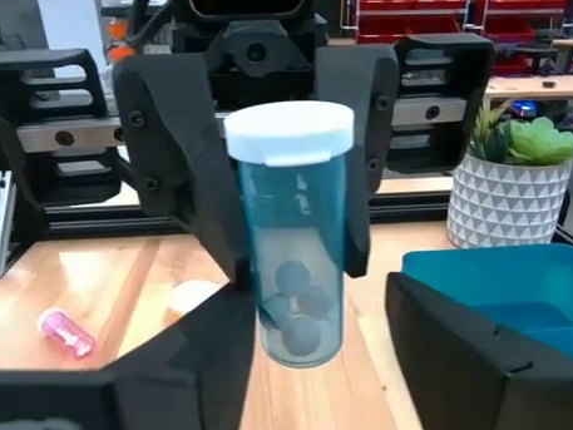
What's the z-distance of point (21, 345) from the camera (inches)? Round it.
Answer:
In camera coordinates, point (21, 345) has a depth of 15 inches.
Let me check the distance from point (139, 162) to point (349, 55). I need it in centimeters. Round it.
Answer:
In the real scene, point (139, 162) and point (349, 55) are separated by 8 centimeters, point to point.
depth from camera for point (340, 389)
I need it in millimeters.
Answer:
From where the picture was taken, point (340, 389) is about 337 millimeters away.
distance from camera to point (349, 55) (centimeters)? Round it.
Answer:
Along the camera's viewing axis, point (349, 55) is 14 centimeters out.
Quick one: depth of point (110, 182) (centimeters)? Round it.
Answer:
Measured from the camera, point (110, 182) is 17 centimeters away.
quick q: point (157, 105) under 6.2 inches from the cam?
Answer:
Yes
